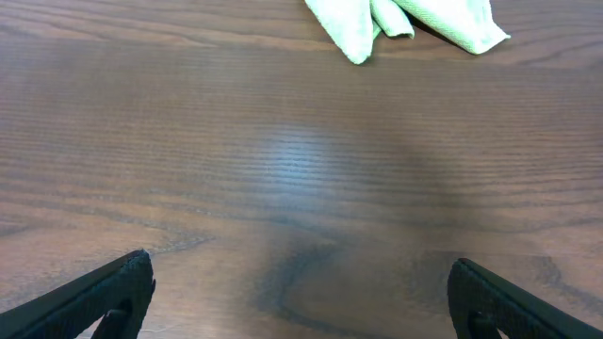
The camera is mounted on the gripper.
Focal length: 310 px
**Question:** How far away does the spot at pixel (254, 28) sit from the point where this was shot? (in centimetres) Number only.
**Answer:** 29.9

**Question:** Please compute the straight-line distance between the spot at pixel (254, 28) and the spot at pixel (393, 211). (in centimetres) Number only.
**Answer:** 21.8

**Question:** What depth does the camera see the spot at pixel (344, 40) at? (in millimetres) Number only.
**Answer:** 279

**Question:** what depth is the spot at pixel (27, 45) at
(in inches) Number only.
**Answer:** 10.9

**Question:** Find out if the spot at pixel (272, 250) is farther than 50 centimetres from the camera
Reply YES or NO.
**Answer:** NO

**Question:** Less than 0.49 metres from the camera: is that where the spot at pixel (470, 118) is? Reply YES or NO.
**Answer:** YES

